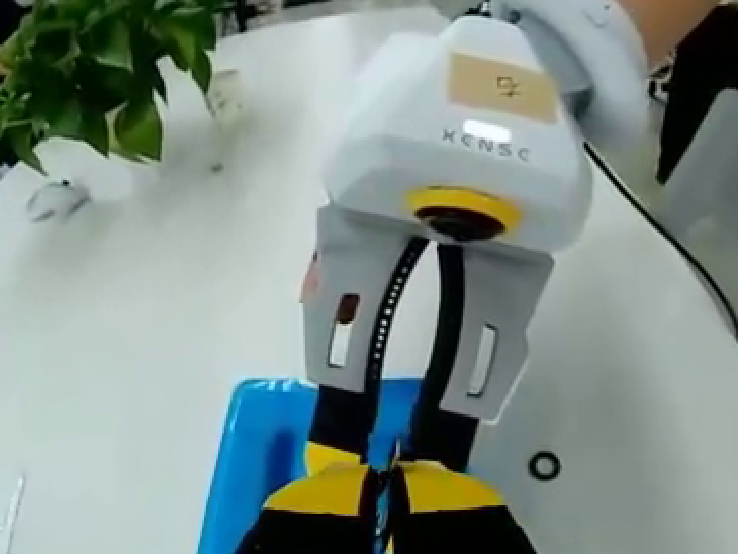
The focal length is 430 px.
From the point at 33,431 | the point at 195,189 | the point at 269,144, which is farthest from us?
the point at 269,144

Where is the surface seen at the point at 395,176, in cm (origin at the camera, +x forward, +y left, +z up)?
(9.3, -0.6, 2.2)

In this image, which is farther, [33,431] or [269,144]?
[269,144]

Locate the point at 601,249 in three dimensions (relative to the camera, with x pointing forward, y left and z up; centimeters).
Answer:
(33.5, -20.5, 2.4)

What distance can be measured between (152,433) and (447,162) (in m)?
0.272

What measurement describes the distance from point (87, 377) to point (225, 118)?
46.8cm

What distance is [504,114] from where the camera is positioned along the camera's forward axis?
3.30 inches

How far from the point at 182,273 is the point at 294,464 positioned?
224mm

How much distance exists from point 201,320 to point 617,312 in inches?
12.99

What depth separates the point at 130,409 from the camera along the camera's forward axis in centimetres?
27.0

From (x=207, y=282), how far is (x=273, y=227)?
0.088 metres

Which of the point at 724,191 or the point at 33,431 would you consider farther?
the point at 724,191

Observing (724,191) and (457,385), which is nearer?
(457,385)

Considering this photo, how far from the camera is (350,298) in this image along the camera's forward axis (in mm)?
150

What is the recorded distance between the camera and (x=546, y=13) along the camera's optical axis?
0.296 ft

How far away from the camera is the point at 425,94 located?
0.281 feet

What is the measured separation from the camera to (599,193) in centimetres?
39.5

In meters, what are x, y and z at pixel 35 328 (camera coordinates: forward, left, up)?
(0.343, 0.349, -0.055)

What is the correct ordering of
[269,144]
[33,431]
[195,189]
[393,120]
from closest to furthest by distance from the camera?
[393,120], [33,431], [195,189], [269,144]

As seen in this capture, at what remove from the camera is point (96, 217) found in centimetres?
48.3

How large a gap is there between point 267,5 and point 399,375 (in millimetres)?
6461

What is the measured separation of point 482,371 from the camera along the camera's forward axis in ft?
0.470

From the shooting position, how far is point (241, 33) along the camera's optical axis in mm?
1454
